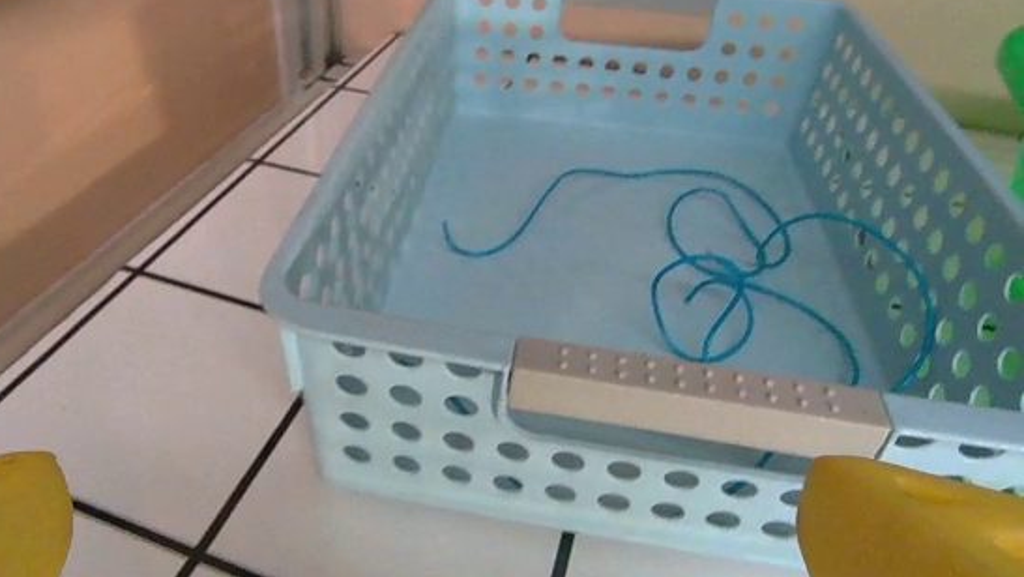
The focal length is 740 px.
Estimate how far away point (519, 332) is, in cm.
28.5
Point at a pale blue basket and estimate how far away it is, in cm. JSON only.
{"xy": [390, 201], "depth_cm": 29.9}
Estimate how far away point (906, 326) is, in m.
0.262
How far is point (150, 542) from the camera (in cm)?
21.7
